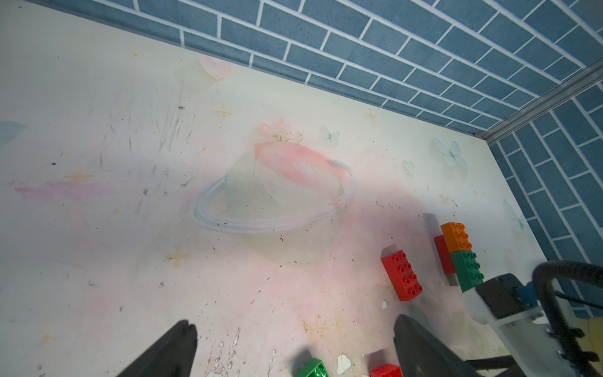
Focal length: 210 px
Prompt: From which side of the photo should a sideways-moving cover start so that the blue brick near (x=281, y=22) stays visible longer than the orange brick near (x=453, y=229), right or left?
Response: Right.

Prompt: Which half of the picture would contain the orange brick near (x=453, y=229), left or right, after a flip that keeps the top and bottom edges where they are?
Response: Left.

